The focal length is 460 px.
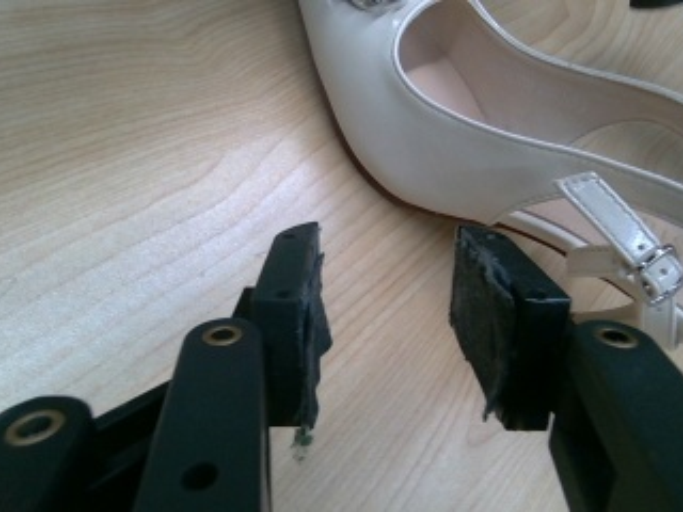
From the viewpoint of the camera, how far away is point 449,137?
0.490 ft

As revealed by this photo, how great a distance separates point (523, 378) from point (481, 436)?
97 mm

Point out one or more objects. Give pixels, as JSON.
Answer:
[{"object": "shoe", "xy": [530, 137]}]

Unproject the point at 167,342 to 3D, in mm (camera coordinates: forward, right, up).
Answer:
(130, -49, -24)

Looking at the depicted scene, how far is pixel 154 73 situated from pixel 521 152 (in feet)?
0.408

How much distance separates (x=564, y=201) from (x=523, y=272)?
0.080 meters

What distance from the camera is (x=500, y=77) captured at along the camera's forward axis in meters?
0.192

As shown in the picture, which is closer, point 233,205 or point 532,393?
point 532,393

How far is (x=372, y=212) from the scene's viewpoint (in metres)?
0.178

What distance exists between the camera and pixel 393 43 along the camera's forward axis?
0.157 metres

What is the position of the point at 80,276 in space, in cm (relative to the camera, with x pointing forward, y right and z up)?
(12.7, -7.2, -0.6)

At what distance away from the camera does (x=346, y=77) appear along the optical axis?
16.6 cm

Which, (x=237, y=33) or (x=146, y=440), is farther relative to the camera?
(x=237, y=33)

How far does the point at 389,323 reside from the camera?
16.4 cm

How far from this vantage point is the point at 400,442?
0.150 meters

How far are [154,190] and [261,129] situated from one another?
4.7 cm

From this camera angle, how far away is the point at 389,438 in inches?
5.84

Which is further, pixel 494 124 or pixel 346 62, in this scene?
pixel 494 124
